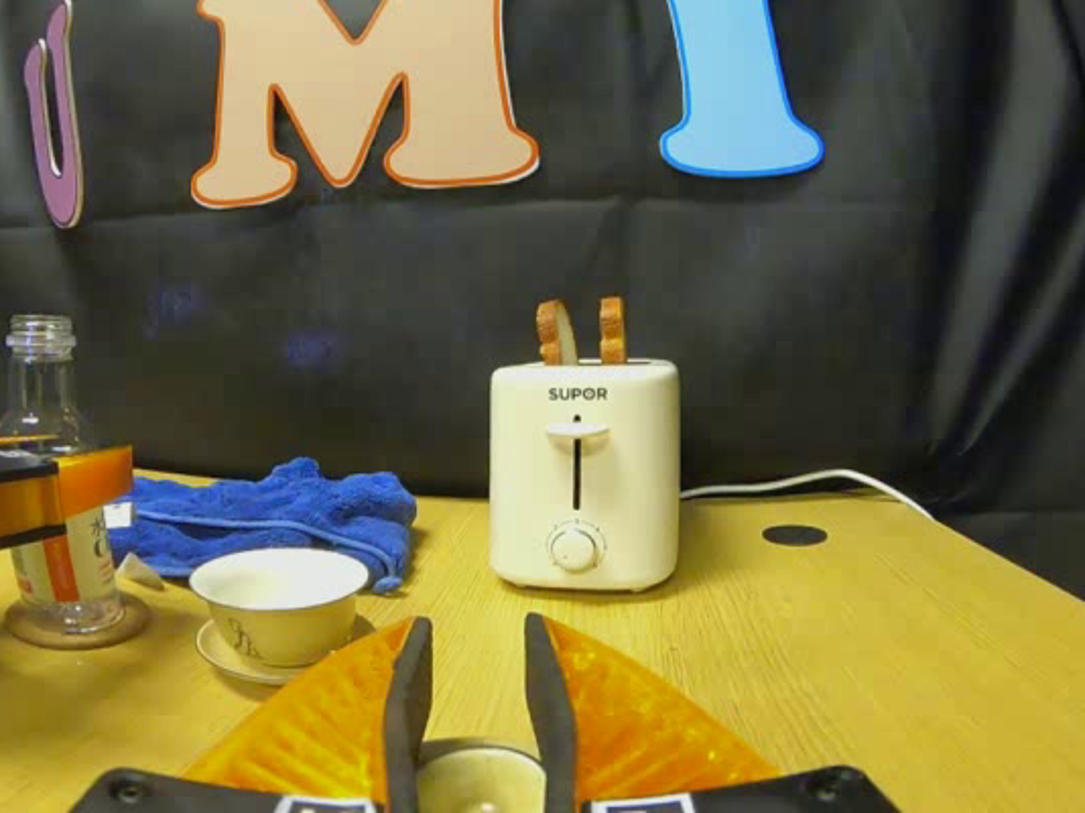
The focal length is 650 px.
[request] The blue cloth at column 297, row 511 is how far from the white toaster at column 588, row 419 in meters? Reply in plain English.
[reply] Taking depth into account, the white toaster at column 588, row 419 and the blue cloth at column 297, row 511 are 0.22 m apart.
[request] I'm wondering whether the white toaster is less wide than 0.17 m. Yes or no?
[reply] yes
